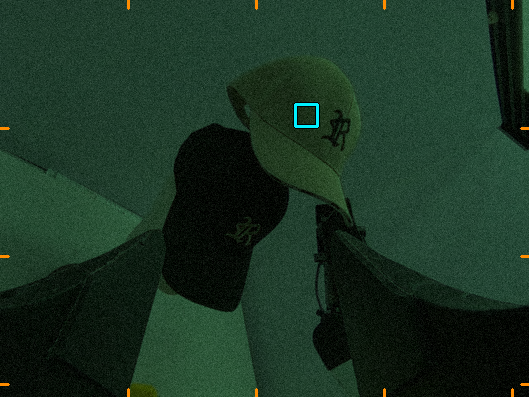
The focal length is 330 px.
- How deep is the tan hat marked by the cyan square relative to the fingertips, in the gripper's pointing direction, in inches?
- 9.3 inches.
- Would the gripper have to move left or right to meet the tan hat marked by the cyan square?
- Right.
